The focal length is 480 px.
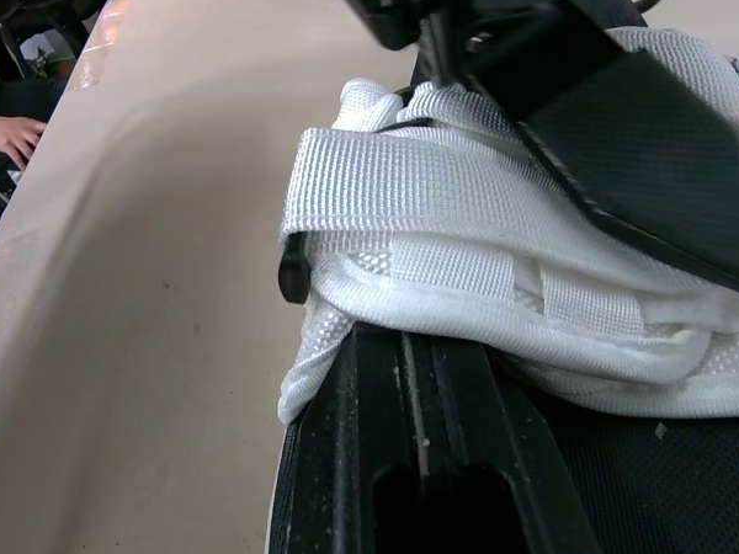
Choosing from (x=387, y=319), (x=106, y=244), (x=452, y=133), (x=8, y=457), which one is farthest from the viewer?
(x=106, y=244)

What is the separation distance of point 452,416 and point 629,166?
5.0 centimetres

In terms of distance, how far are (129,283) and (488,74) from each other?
148 millimetres

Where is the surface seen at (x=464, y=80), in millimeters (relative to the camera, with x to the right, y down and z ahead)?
(19, -38, 94)

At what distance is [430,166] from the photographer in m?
0.08

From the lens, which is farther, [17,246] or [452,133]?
[17,246]

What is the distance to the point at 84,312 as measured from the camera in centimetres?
17.3

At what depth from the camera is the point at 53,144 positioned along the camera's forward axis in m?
0.28

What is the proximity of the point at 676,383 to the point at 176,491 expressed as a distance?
0.11 m

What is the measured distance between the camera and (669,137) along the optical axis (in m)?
0.08

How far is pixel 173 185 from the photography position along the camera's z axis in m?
0.22

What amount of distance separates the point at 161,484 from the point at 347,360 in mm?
83

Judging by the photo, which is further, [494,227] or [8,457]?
[8,457]

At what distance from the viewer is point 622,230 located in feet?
0.25

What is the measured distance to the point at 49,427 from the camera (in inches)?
5.52

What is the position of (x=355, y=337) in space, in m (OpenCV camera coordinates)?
(-0.002, 0.009, 0.072)

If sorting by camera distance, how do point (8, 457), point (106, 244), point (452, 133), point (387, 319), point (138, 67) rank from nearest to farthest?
point (387, 319) → point (452, 133) → point (8, 457) → point (106, 244) → point (138, 67)

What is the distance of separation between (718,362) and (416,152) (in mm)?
64

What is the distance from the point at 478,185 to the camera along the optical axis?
3.12 inches

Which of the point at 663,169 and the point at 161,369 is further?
the point at 161,369

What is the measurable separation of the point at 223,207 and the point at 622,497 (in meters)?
0.17

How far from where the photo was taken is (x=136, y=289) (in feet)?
0.57

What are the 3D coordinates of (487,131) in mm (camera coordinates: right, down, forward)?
(22, -27, 90)
